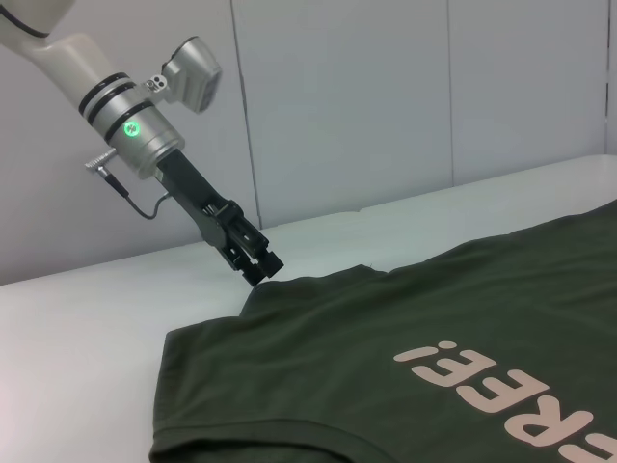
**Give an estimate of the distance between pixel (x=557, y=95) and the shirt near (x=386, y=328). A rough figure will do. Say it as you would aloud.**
Eighty-four centimetres.

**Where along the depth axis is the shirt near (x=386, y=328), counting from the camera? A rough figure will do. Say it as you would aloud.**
Forty-eight centimetres.

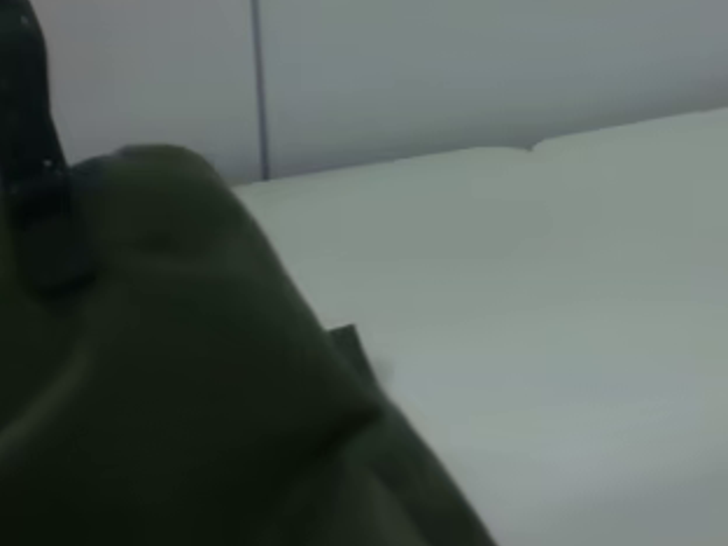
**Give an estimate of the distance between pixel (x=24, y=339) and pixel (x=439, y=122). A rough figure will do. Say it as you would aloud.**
Fifty-one centimetres.

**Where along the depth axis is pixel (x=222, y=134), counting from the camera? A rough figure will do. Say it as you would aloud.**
Eighty-three centimetres.

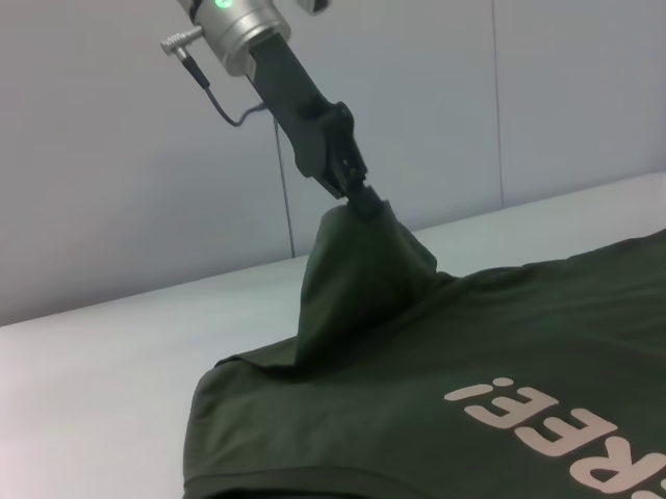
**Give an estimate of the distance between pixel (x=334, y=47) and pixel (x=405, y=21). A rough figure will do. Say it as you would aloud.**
Twelve centimetres.

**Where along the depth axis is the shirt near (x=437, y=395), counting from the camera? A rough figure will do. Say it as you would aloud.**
Forty-three centimetres.

